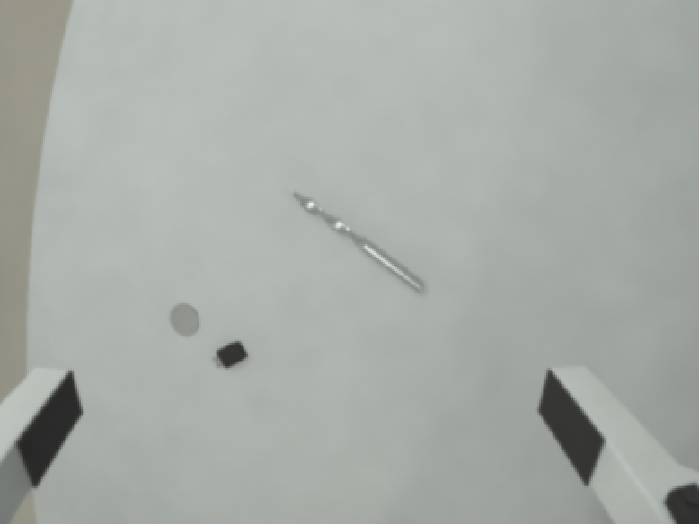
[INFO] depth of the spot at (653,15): 256 millimetres
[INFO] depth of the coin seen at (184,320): 344 millimetres
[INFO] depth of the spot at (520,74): 280 millimetres
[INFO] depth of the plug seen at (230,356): 335 millimetres
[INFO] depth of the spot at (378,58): 294 millimetres
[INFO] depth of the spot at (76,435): 388 millimetres
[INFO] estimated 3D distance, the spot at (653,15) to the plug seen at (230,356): 366 millimetres
